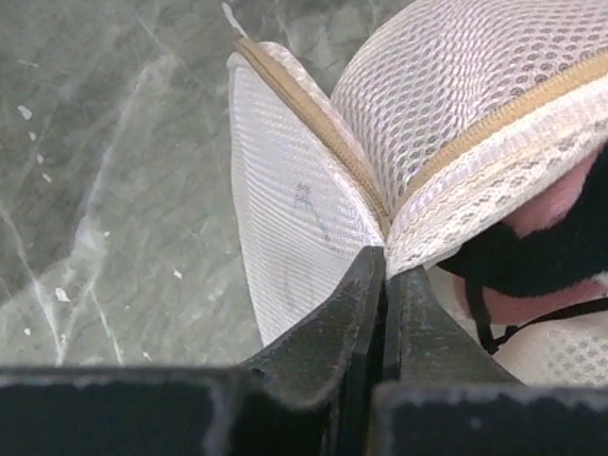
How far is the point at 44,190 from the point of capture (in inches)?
11.83

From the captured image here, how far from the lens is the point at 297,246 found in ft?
0.58

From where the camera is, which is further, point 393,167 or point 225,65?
point 225,65

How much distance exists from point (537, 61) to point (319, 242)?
0.07 metres

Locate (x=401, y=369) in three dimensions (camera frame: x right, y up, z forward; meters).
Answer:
(0.012, -0.018, 0.079)

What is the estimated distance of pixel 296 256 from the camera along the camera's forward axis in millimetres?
179

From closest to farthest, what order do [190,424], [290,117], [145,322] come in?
[190,424], [290,117], [145,322]

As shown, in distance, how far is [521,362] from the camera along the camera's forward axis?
6.08 inches

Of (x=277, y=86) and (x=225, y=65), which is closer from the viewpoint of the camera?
(x=277, y=86)

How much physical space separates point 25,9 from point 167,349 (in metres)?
0.17

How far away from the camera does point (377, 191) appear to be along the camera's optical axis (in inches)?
5.69

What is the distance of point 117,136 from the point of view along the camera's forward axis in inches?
11.95

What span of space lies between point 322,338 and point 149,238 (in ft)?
0.73

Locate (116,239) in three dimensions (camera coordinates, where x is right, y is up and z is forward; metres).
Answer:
(-0.083, -0.005, 0.303)

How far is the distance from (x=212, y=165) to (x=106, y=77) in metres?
0.06

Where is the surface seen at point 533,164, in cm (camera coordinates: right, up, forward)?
(4.6, 1.3, 12.1)

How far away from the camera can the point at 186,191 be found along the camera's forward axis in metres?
0.31

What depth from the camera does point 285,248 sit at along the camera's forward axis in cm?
18.4

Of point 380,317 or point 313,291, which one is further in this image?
point 313,291

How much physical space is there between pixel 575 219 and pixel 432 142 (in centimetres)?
3.6

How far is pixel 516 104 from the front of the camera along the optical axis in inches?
4.89

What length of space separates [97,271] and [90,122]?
6.8cm

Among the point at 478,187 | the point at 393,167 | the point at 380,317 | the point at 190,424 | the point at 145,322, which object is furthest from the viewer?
the point at 145,322
